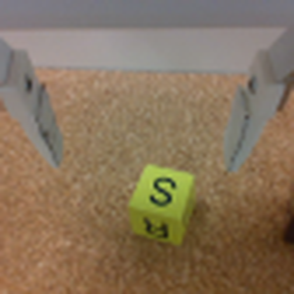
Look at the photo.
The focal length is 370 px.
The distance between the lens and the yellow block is 8.8 in.
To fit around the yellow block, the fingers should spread 1.3 in.
